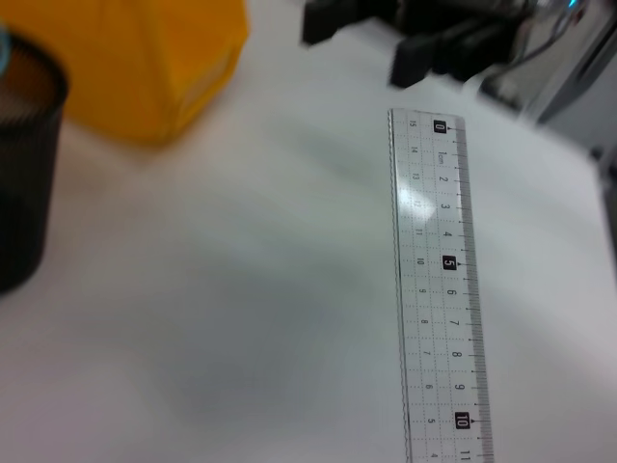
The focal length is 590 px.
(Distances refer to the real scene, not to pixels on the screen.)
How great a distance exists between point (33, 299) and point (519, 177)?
1.631 ft

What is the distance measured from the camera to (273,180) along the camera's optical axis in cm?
45.8

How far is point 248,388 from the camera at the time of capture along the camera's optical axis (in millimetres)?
315

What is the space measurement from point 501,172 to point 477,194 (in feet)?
0.232

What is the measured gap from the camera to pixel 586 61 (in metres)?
1.849

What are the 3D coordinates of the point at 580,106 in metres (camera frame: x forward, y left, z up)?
(1.885, -0.884, 0.407)

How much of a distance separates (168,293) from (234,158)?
6.08 inches

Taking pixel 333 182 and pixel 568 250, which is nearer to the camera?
pixel 333 182

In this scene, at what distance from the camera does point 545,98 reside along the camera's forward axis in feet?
6.557

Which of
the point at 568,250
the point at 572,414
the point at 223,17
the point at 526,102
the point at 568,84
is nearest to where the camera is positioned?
the point at 572,414

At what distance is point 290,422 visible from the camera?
310 mm

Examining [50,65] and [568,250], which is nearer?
[50,65]

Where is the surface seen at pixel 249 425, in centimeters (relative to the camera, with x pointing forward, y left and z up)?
(29.9, 2.7, -9.7)

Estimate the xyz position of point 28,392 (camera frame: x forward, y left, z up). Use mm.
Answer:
(270, 125, -72)

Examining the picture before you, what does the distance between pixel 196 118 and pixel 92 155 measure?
10.5 cm

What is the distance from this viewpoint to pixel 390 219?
481 millimetres

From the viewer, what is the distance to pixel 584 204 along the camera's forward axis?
2.088ft

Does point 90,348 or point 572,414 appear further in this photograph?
point 572,414

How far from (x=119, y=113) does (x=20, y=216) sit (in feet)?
0.472

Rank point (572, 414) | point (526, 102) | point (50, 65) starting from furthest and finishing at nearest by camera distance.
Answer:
1. point (526, 102)
2. point (572, 414)
3. point (50, 65)

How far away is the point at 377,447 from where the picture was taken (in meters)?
0.319

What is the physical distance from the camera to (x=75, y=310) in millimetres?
310

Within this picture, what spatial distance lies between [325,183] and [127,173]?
0.159 meters
